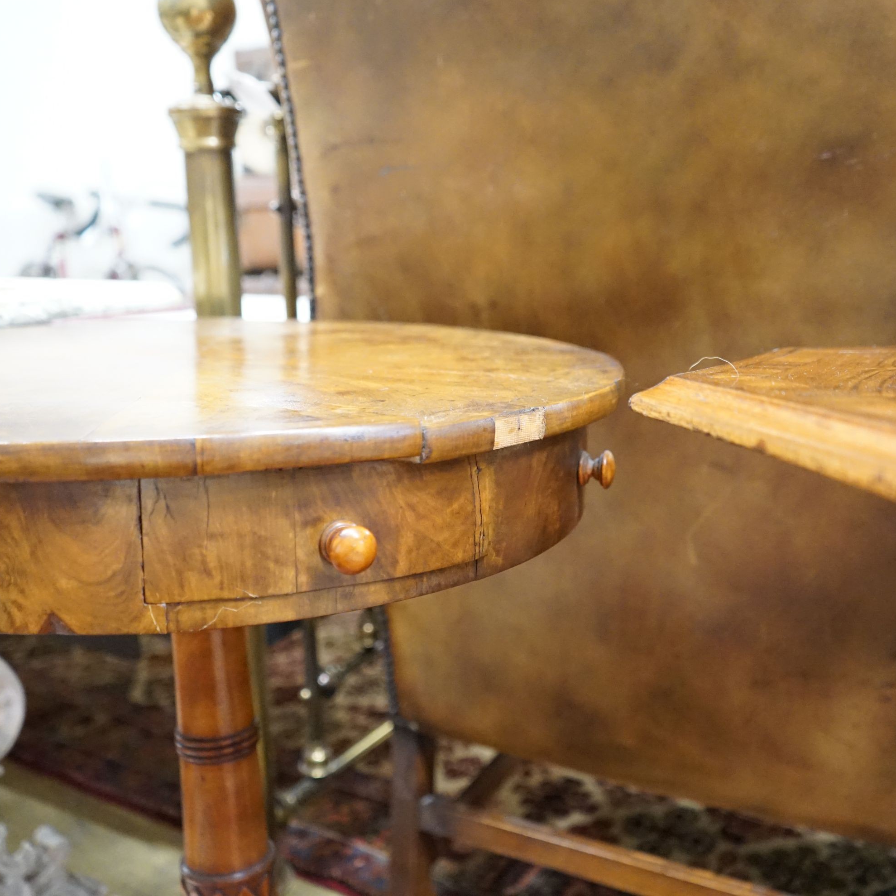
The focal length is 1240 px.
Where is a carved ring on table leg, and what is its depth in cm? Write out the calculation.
Pixel: (216, 745)
Edges: (178, 749), (257, 743)
Size in the image = √((257 - 178)² + (749 - 743)²) = 79 px
True size ≈ 6.6 cm
Depth = focal length × true size / size in the image = 1240 × 6.6 / 79 = 103.6 cm
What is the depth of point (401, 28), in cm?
118.6
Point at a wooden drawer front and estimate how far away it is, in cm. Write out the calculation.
Pixel: (294, 521)
Edges: (144, 546), (473, 508)
Size in the image = √((473 - 144)² + (546 - 508)²) = 331 px
True size ≈ 20.0 cm
Depth = focal length × true size / size in the image = 1240 × 20.0 / 331 = 74.9 cm
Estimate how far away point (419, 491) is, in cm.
78.2
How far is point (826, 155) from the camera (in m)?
1.03
